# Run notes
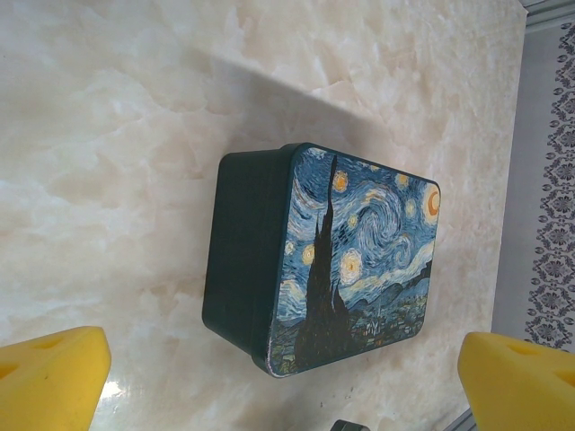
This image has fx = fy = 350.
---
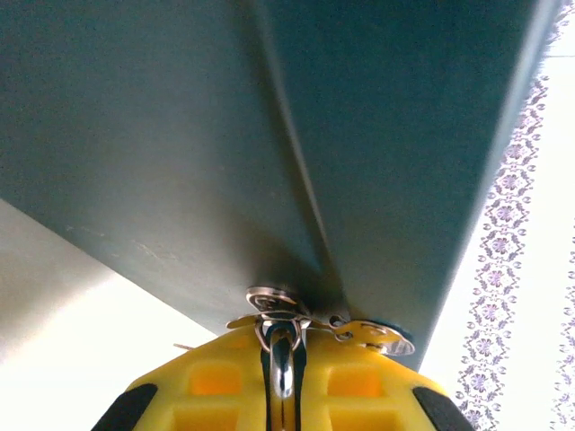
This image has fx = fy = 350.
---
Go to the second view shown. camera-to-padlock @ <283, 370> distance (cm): 6.3
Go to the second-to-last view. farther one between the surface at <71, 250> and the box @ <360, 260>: box @ <360, 260>
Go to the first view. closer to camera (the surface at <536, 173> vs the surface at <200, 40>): surface at <200, 40>
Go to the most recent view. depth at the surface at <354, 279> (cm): 6.6
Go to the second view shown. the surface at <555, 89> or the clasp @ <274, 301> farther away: surface at <555, 89>
